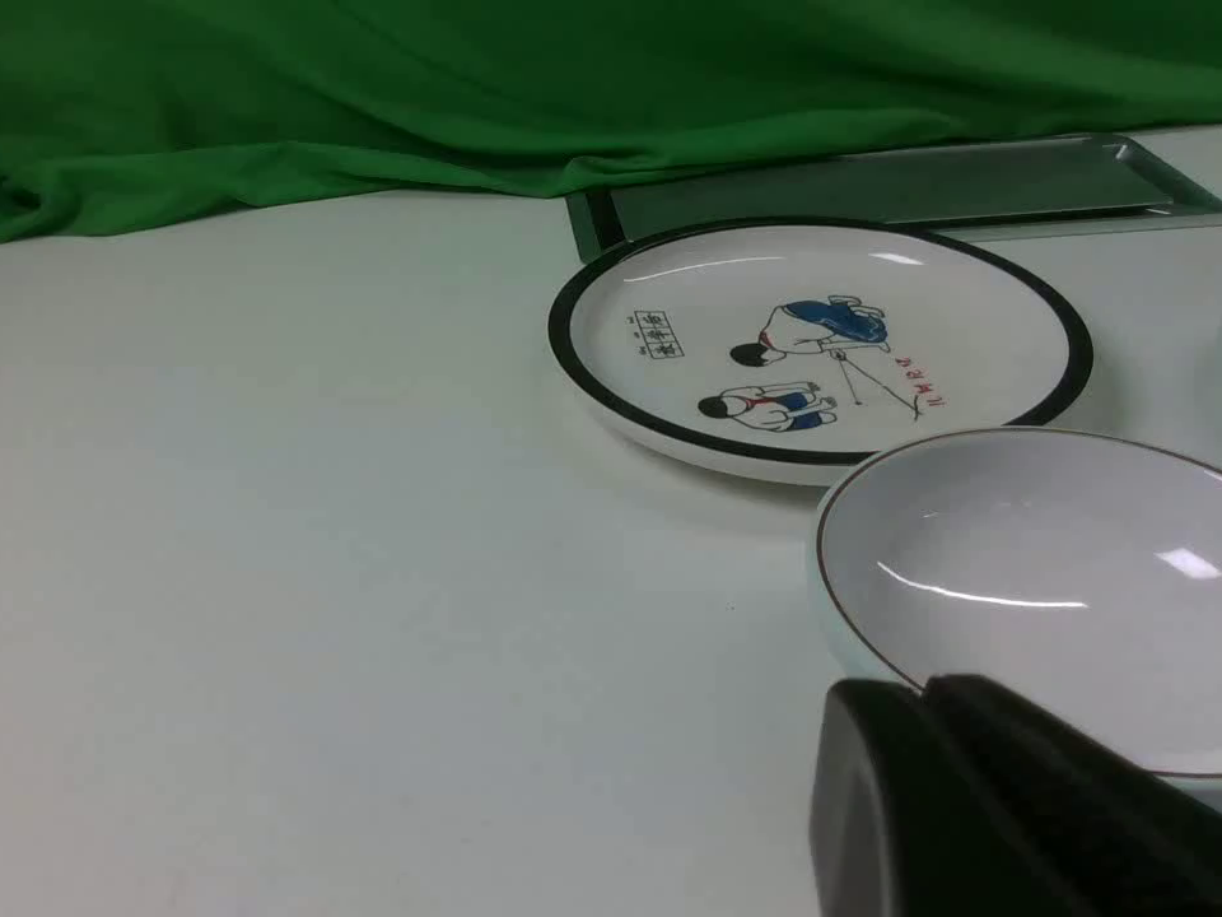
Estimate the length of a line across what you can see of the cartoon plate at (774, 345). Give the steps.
Actual span ≈ 18.3 cm
Edges: (554, 352), (1091, 352)
Span in the image = 1091 - 554 = 537 px
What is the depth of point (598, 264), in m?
0.484
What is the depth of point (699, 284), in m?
0.490
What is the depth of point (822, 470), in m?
0.353
